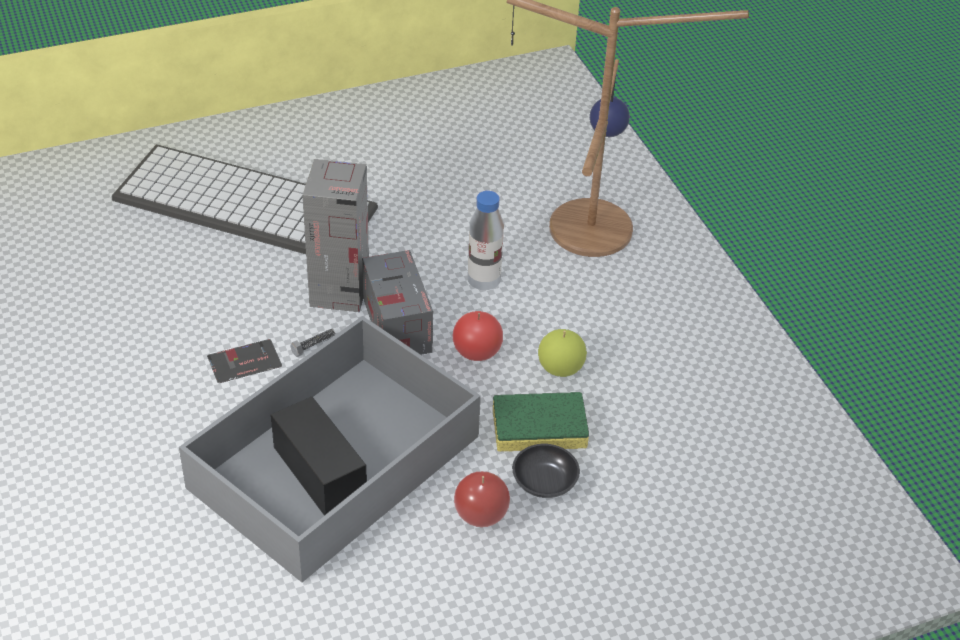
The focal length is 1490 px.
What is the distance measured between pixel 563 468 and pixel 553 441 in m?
0.04

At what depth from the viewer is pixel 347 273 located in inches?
76.70

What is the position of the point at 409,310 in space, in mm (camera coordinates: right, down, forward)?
(-89, -12, 1891)

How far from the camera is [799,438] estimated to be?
186.1 cm

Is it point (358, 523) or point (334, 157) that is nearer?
point (358, 523)

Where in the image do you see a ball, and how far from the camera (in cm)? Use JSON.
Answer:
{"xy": [614, 117], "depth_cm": 206.7}

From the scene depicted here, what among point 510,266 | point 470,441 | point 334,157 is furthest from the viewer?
point 334,157

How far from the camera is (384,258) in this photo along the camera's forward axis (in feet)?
6.43

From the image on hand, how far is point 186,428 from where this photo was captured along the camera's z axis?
1.84m

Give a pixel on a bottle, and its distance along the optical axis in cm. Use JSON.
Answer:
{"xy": [485, 242], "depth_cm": 197.5}

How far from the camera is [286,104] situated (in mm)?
2324

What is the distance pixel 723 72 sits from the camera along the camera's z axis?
368.0 centimetres

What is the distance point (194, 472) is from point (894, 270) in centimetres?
191.0

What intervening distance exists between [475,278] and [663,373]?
29.0cm

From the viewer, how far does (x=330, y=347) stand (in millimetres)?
1853

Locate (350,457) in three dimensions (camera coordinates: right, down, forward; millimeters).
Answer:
(-150, 160, 1730)

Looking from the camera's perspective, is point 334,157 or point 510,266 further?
point 334,157

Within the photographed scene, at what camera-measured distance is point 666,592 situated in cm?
168.7

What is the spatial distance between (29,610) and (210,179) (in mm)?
744
